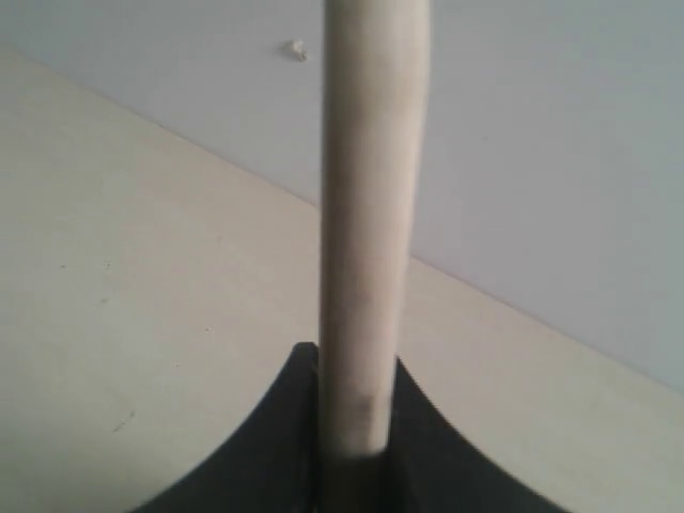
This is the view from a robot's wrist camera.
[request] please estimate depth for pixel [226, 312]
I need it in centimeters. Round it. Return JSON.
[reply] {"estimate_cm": 33}
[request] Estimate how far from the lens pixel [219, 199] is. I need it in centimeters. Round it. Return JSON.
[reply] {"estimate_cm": 45}
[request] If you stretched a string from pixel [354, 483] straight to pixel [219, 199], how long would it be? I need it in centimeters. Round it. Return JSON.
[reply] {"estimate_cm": 39}
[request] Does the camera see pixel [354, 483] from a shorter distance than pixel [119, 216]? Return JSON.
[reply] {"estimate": true}
